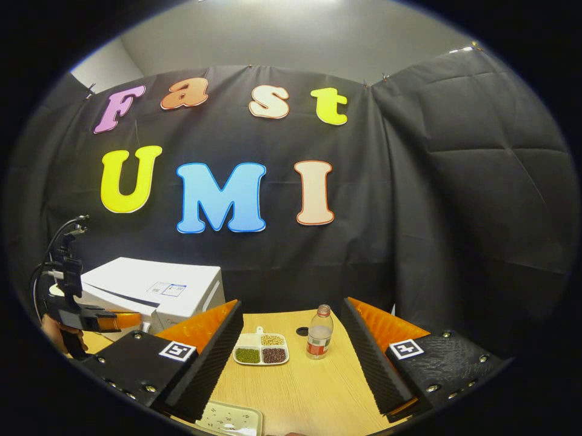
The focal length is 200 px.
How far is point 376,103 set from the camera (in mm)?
731

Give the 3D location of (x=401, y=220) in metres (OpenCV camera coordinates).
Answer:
(0.404, 0.007, 0.626)

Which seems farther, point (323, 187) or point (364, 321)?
point (323, 187)

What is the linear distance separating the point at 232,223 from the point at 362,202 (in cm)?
50.3

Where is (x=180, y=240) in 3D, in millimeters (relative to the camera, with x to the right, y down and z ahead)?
(-409, 93, 631)

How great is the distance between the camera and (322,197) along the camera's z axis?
72.4cm

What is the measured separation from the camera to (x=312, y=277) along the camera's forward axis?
0.726 metres

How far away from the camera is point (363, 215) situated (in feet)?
2.365

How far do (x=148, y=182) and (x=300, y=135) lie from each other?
2.069ft

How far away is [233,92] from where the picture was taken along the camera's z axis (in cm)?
63.2

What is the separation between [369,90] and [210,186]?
950 millimetres

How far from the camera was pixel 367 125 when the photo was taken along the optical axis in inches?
29.05

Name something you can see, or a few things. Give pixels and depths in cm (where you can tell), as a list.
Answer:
- oven (156,290): 31.9 cm
- white tray (229,418)
- plastic water bottle (319,333)

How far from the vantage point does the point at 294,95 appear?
0.692m

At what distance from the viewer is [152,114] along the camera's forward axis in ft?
1.804

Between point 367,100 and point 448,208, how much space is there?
2.301ft

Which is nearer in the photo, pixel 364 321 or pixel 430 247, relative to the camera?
pixel 364 321

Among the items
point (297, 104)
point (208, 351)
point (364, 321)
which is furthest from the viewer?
point (297, 104)
